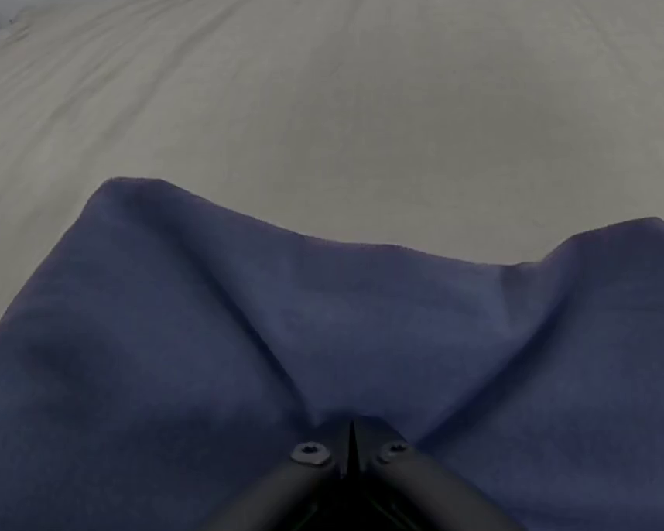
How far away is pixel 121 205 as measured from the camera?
0.14m

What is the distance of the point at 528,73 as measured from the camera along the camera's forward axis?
0.26 metres

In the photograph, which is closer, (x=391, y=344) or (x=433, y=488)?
(x=433, y=488)

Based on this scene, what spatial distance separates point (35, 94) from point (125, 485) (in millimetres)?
432

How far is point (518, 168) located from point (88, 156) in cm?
26.0

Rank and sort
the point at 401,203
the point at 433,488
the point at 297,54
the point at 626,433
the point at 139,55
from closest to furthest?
the point at 433,488
the point at 626,433
the point at 401,203
the point at 297,54
the point at 139,55

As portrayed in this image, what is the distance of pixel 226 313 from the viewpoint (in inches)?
5.43

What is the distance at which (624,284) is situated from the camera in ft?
0.40

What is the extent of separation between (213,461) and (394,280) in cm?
7.7

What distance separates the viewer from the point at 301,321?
13.3cm

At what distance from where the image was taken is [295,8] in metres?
0.42

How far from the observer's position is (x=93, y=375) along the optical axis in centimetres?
12.5

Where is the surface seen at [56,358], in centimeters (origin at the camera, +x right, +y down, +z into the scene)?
(-8.9, 3.1, 12.3)

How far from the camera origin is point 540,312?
0.13 meters

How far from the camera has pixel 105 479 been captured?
11.1 cm

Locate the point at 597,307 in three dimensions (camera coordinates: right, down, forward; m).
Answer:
(0.083, 0.015, 0.122)

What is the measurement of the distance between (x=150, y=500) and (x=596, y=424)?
129 millimetres

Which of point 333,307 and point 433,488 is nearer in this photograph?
point 433,488

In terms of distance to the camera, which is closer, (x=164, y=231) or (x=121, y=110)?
(x=164, y=231)

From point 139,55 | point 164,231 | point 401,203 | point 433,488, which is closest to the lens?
point 433,488

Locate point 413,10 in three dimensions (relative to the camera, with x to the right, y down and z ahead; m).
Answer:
(0.077, -0.247, 0.375)

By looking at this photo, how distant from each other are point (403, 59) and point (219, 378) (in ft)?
0.85

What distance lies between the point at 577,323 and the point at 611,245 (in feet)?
0.11
